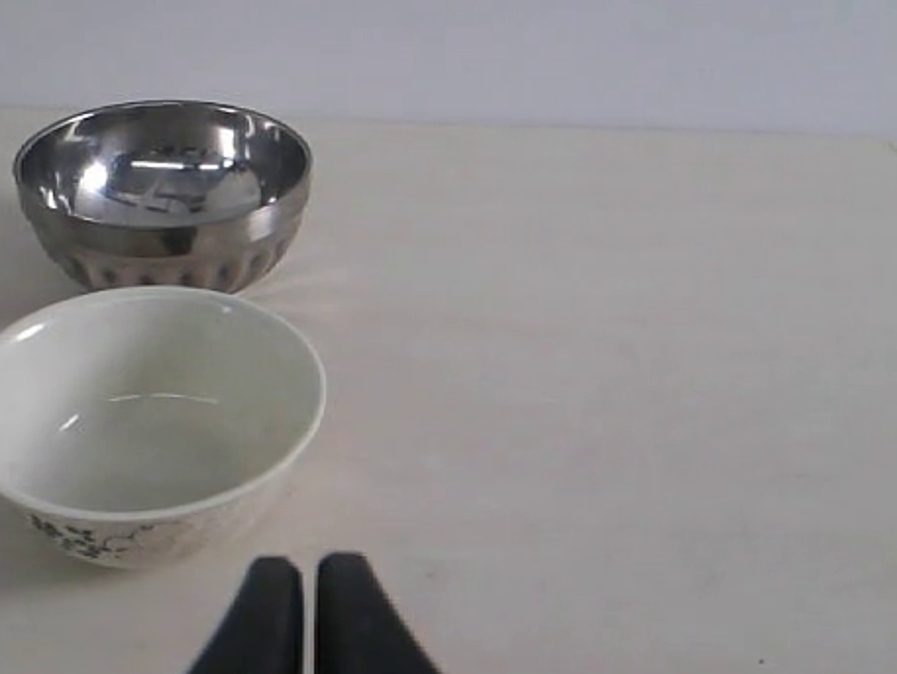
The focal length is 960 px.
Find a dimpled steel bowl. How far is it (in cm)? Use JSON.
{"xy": [163, 187], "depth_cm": 49.1}
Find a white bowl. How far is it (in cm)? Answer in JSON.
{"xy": [138, 421], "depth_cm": 39.2}
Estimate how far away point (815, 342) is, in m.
0.467
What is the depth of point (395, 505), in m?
0.371
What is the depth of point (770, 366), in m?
0.450
